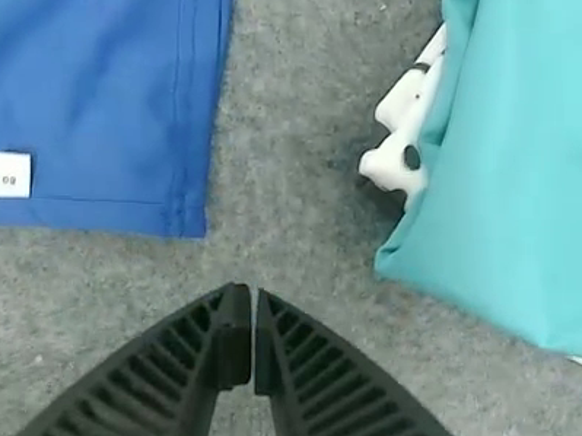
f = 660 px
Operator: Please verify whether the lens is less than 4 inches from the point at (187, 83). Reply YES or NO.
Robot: NO
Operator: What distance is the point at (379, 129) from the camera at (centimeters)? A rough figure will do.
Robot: 29 centimeters
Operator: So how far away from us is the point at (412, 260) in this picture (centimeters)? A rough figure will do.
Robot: 24 centimeters
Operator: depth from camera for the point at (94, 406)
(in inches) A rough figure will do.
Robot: 4 inches
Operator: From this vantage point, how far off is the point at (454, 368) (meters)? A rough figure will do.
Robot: 0.29 meters
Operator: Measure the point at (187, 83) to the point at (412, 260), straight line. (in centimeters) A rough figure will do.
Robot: 11 centimeters
